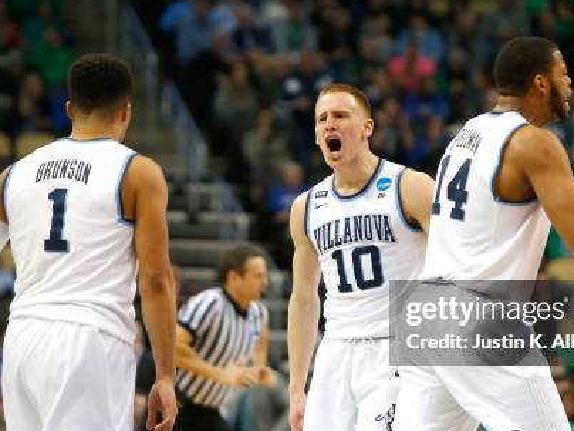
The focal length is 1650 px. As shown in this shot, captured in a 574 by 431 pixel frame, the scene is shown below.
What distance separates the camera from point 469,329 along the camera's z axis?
7.44 m

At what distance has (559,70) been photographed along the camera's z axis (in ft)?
25.0

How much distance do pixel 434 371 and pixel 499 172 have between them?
957 mm

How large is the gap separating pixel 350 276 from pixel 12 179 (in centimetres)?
205

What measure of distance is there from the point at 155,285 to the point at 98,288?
0.83ft

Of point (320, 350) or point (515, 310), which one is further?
point (320, 350)

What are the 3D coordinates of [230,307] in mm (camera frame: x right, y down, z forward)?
(-387, 637, 11401)

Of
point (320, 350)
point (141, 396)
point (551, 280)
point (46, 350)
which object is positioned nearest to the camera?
point (46, 350)

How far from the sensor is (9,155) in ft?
66.7

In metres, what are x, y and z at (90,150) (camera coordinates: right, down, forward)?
(-0.89, -0.30, 7.50)

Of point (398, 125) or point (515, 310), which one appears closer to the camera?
point (515, 310)

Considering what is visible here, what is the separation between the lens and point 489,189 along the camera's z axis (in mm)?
7426

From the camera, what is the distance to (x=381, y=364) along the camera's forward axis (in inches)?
340

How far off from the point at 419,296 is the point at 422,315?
88 mm

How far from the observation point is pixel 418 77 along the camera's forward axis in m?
21.4

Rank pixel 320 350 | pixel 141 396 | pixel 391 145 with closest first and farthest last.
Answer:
pixel 320 350 → pixel 141 396 → pixel 391 145

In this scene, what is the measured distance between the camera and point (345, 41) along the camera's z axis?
878 inches

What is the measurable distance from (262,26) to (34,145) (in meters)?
3.92

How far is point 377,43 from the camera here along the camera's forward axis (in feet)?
72.4

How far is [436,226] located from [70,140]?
1745 millimetres

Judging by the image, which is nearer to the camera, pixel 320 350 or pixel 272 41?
pixel 320 350

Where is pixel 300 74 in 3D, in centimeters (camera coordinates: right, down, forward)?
(17, -179, 2111)

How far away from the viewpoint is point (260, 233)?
1969cm
